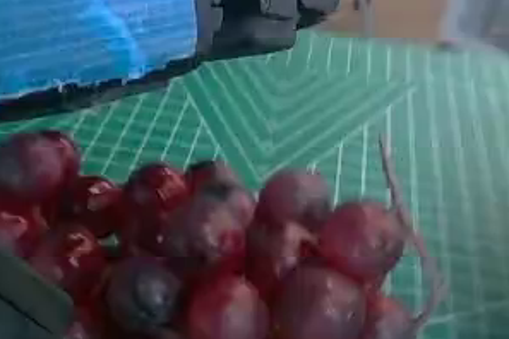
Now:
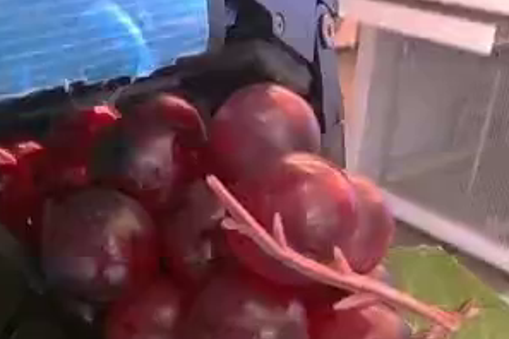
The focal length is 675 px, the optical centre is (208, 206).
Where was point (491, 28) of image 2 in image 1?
out of view
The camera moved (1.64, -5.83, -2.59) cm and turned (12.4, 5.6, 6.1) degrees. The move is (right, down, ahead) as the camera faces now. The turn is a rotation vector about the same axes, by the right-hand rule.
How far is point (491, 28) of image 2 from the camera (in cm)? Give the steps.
In image 1: out of view, so can't triangulate
Depth: about 146.8 cm
